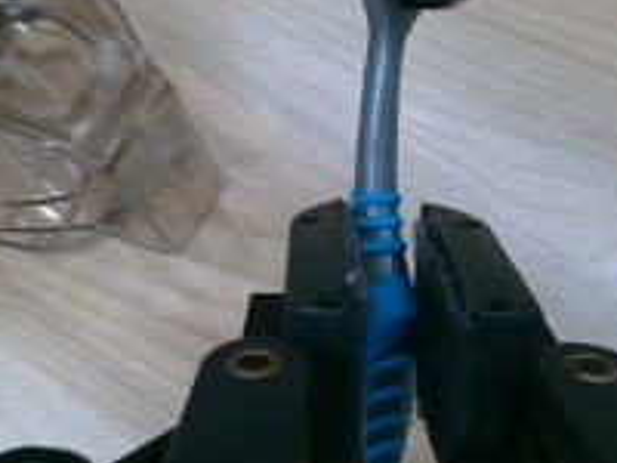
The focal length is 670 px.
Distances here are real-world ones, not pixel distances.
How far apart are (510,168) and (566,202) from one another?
17 mm

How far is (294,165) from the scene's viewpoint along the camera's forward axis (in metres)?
0.192

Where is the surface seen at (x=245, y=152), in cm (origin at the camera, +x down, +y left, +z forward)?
(-2.3, 1.8, 19.5)

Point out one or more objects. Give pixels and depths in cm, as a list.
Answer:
- ribbed blue rubber grip (380, 251): 9.8 cm

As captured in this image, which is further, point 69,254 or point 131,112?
point 69,254

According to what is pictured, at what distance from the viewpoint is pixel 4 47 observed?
110 millimetres

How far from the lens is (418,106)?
0.192 metres

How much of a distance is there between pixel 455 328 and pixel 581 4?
0.152 meters

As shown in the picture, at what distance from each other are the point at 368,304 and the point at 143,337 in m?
0.104

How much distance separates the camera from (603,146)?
0.591 ft

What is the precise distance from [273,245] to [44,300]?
66 millimetres

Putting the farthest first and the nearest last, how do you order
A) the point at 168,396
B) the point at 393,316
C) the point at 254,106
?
the point at 254,106
the point at 168,396
the point at 393,316

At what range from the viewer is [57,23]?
0.111m

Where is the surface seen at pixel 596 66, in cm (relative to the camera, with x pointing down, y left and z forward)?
(-4.7, -8.2, 18.8)

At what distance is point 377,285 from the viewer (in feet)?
0.320

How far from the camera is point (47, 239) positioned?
7.16 inches

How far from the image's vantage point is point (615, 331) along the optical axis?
0.165 meters

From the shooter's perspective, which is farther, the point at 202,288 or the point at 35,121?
the point at 202,288
